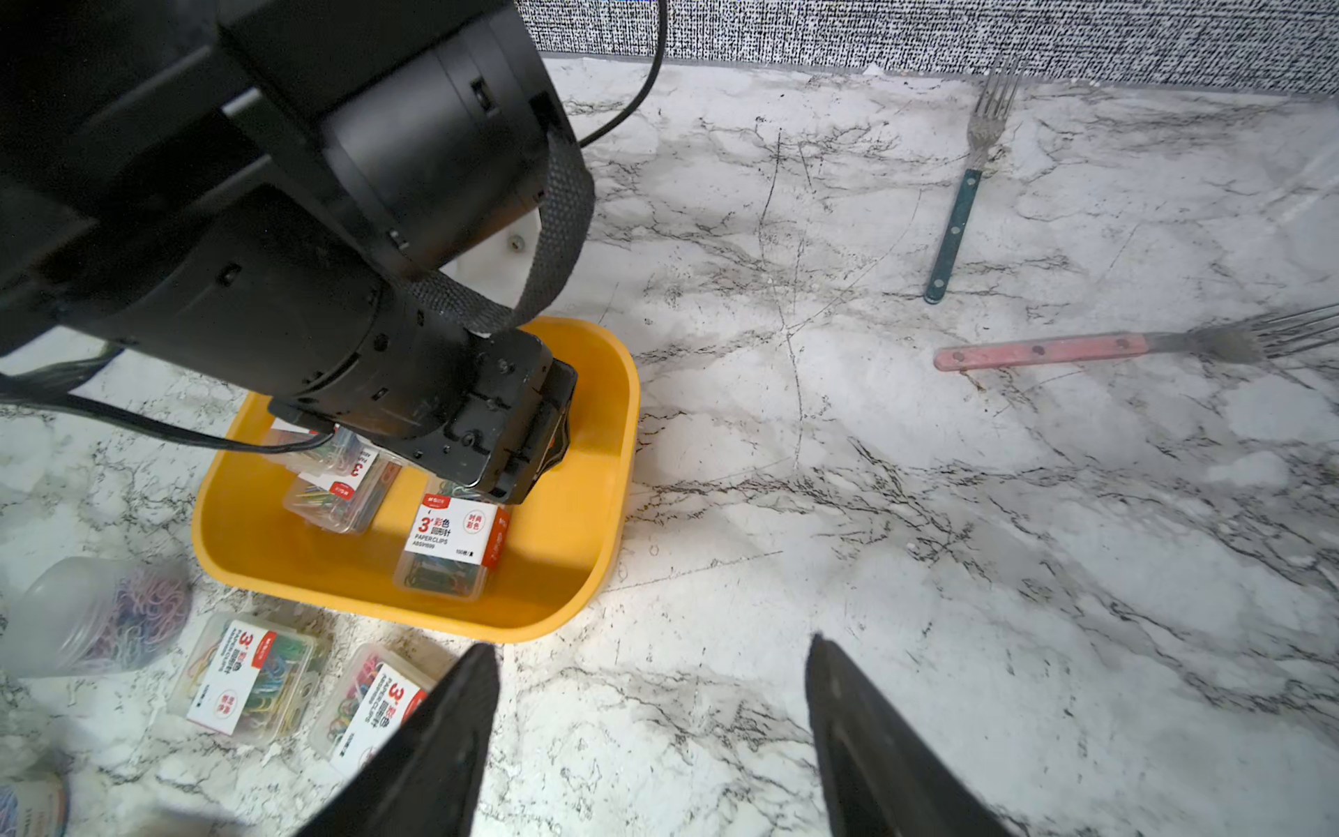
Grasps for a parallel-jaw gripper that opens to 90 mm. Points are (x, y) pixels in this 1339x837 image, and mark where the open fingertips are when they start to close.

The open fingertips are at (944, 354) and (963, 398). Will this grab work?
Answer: No

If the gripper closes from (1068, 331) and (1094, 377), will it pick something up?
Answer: Yes

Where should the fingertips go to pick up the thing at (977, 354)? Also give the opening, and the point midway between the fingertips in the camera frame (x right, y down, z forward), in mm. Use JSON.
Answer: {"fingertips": [[1024, 333], [1043, 380]], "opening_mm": 33, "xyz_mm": [247, -30, 302]}

